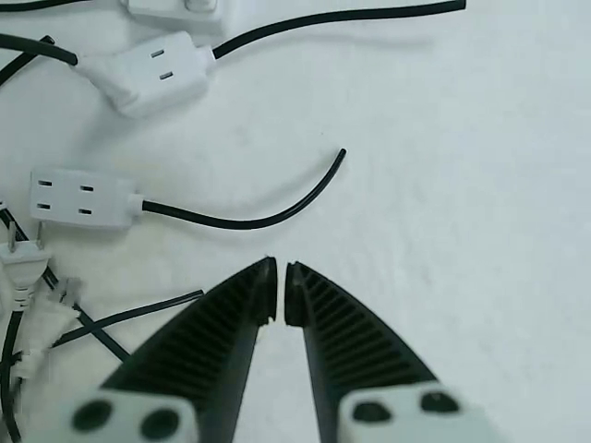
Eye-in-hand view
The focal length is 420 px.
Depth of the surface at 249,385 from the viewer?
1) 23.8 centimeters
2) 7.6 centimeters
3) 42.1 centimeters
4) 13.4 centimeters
1) 23.8 centimeters

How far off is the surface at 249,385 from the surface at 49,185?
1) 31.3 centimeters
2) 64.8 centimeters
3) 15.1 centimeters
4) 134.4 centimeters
3) 15.1 centimeters

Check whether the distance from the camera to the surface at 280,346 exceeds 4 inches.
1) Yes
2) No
1) Yes

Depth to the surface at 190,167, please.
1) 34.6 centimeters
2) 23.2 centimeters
2) 23.2 centimeters

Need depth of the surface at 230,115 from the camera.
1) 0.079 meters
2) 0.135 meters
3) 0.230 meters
3) 0.230 meters

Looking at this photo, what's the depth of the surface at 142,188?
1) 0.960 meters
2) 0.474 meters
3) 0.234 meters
3) 0.234 meters

